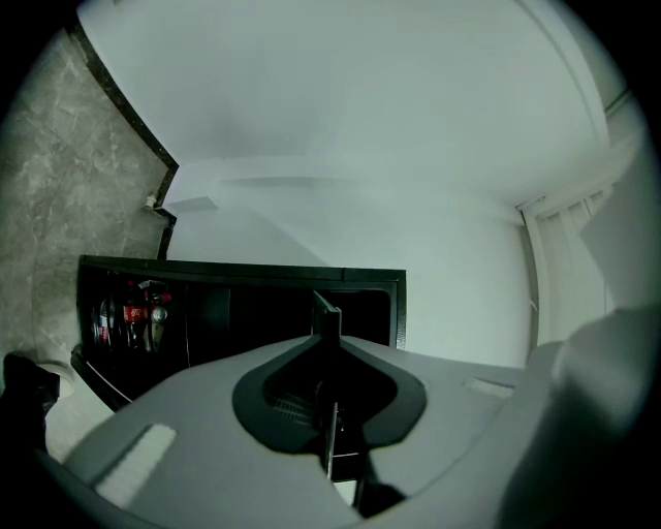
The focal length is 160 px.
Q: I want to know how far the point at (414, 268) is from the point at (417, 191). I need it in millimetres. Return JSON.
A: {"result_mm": 437}
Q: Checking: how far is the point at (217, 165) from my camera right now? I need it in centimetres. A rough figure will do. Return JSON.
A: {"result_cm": 65}
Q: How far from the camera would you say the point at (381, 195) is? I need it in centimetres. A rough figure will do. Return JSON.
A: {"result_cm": 73}
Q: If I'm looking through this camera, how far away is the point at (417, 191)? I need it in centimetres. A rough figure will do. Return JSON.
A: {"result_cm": 76}
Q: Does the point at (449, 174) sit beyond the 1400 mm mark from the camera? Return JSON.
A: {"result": false}
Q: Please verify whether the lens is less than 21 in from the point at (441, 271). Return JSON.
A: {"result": false}
